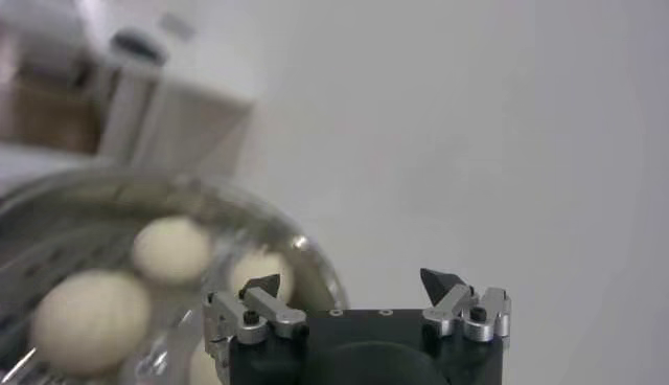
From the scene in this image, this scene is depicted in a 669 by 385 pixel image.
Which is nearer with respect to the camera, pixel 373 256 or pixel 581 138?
pixel 581 138

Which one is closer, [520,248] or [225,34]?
[520,248]

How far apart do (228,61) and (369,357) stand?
1057mm

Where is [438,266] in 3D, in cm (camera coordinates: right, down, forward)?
(15.1, 10.0, 51.1)

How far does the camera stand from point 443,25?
0.534m

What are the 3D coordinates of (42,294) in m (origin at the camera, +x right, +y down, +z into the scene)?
(-0.245, 0.079, 0.283)

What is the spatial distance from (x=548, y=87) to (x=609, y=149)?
0.340 feet

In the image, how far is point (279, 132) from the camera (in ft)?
2.669

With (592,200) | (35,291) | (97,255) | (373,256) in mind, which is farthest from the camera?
(373,256)

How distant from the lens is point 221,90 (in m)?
0.850

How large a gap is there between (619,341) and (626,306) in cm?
3.8

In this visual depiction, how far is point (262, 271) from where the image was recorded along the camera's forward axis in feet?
1.254

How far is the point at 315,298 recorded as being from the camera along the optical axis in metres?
0.388

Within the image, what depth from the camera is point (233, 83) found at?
95.6 cm

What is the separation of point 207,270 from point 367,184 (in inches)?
12.69

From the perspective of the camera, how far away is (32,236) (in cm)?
30.5

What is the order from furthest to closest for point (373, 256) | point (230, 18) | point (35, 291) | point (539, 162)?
point (230, 18) > point (373, 256) > point (539, 162) > point (35, 291)

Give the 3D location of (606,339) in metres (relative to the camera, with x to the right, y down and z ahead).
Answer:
(0.284, 0.148, 0.359)

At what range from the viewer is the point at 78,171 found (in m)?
0.323

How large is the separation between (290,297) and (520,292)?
0.935 ft

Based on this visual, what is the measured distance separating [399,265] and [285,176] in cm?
35.1

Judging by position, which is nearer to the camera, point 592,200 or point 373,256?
point 592,200

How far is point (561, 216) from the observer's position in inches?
15.72
